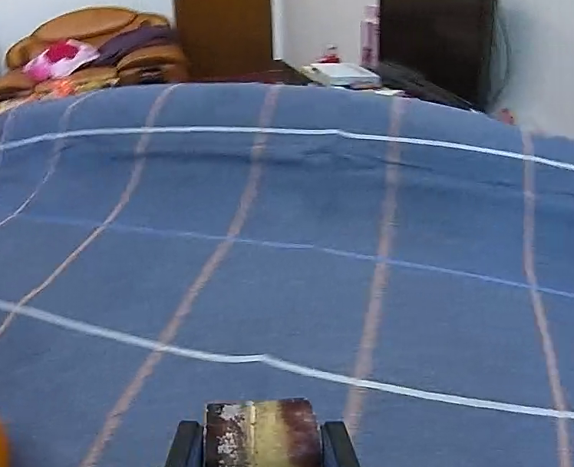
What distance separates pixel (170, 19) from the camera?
381.7 centimeters
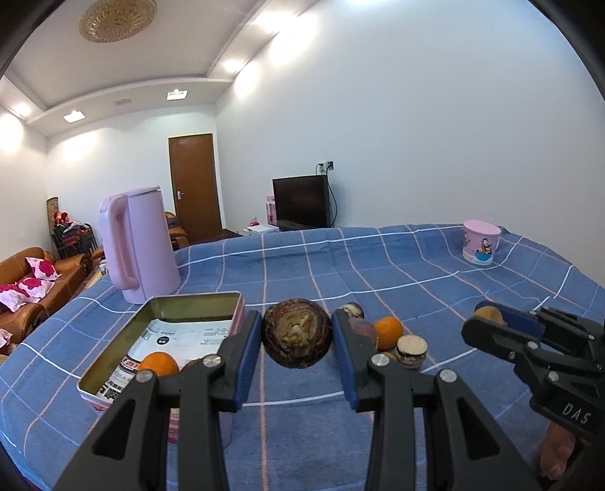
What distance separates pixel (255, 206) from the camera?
312.9 centimeters
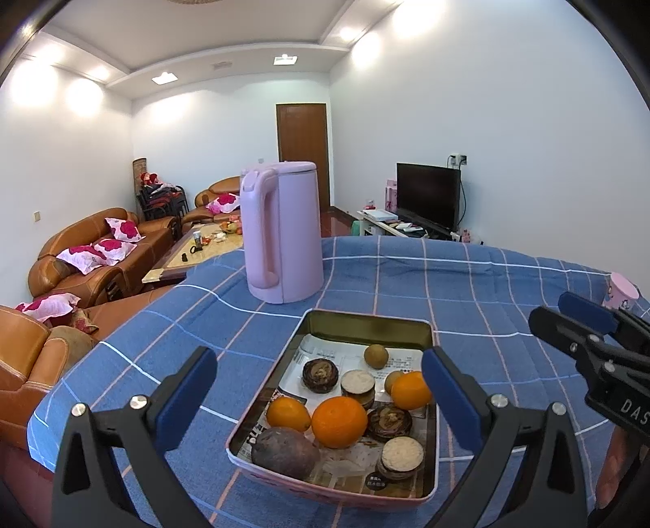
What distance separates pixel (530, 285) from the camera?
36.0 centimeters
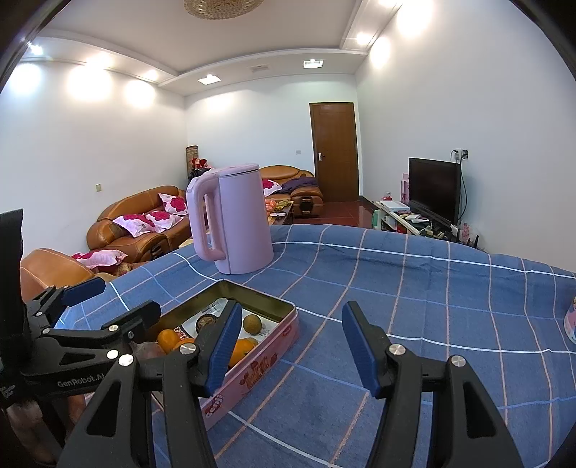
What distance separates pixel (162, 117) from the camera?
301.7 centimeters
